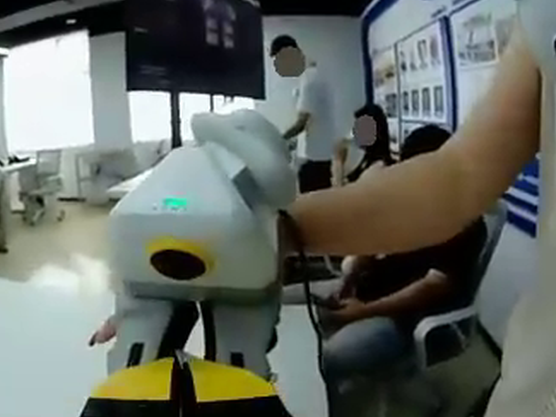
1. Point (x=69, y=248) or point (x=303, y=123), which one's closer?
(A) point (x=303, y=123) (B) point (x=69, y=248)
A
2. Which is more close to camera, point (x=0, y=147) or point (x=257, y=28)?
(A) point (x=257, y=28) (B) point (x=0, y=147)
A
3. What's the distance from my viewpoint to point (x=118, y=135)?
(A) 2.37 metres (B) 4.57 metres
B
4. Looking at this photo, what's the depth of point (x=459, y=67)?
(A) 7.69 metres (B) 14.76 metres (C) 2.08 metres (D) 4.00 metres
C
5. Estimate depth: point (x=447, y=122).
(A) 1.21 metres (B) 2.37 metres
B
